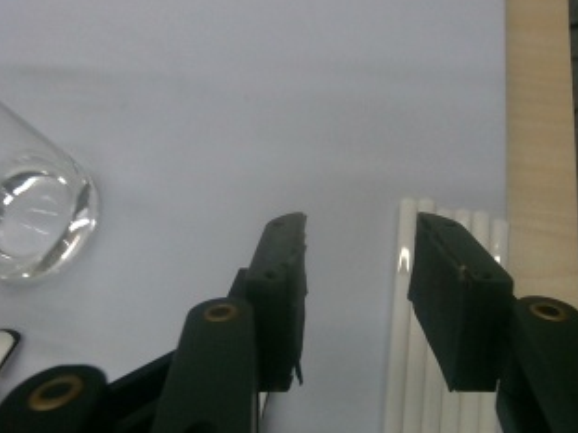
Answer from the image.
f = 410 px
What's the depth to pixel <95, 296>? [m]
0.192 meters
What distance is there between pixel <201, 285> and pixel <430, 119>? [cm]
13.3 centimeters
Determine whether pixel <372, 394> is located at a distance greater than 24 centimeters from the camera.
no
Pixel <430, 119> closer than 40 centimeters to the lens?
yes
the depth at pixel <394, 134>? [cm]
19.2 centimeters
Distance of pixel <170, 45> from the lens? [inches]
9.2 inches
